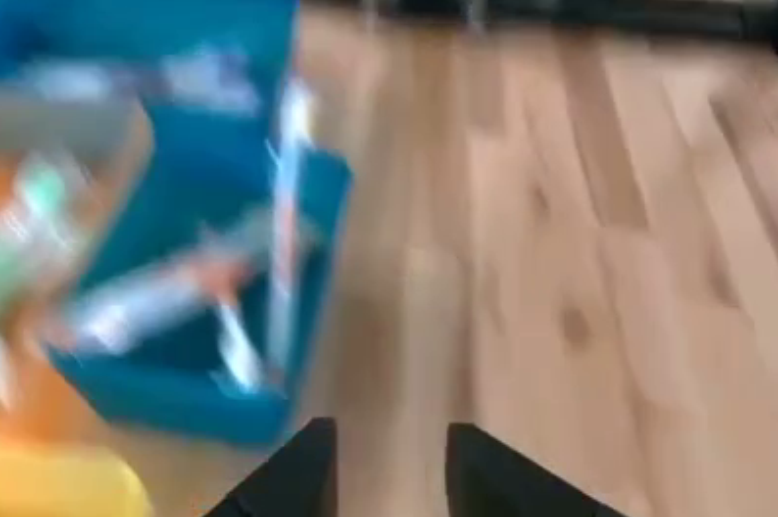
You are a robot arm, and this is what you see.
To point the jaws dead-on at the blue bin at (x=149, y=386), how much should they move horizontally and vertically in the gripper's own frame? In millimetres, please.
96 millimetres left / 60 millimetres down
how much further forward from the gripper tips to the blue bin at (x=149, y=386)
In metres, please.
~0.173 metres
